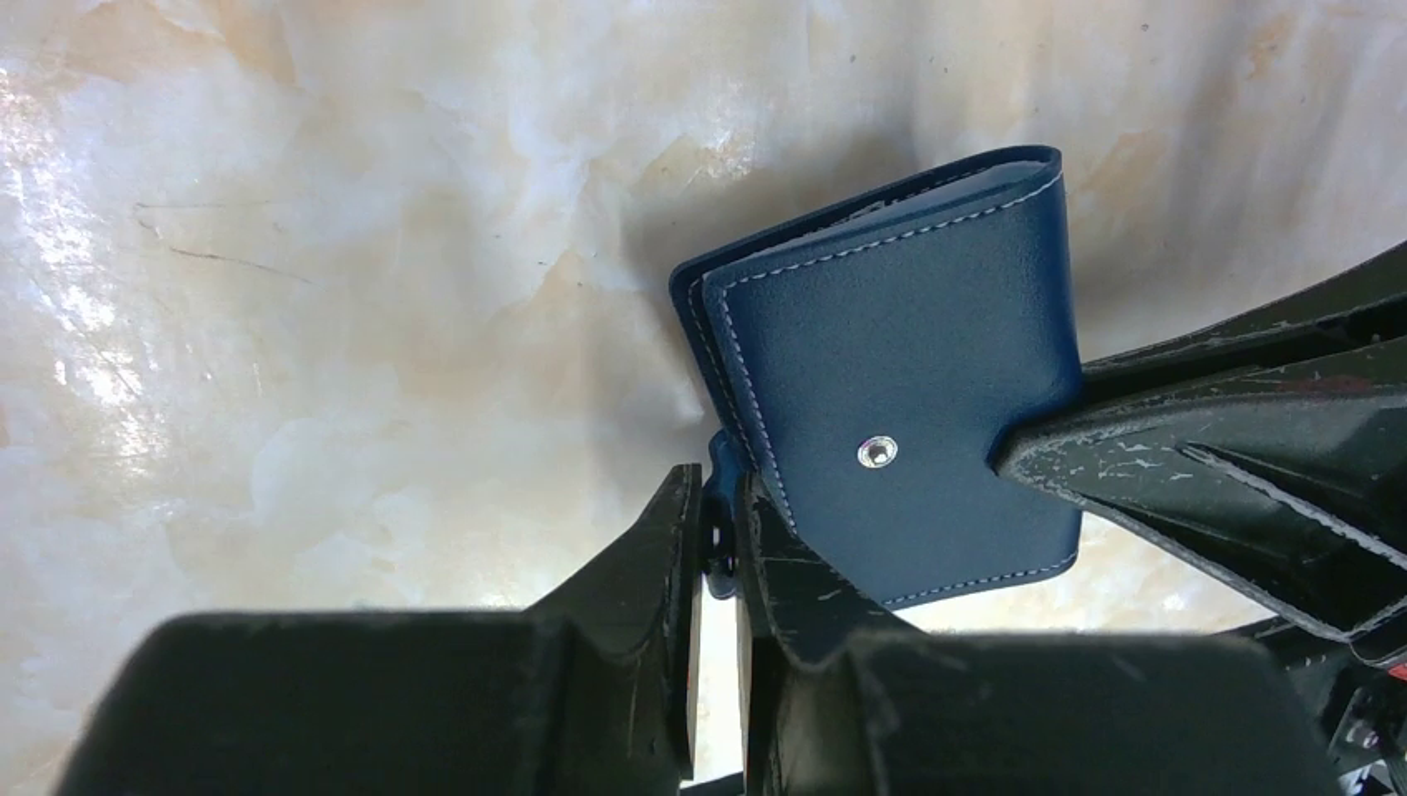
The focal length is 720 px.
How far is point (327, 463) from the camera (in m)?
0.14
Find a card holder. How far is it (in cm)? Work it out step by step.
Location: (876, 319)
Endpoints: (738, 457), (1075, 345)
Size in pixels = √((1075 − 738)² + (457 − 345)²) = 355 px
Actual size ≈ 7.4 cm
Depth = focal length × actual size ÷ size in pixels = 720 × 7.4 ÷ 355 = 15.0 cm
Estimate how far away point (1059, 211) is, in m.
0.14
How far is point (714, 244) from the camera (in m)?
0.15
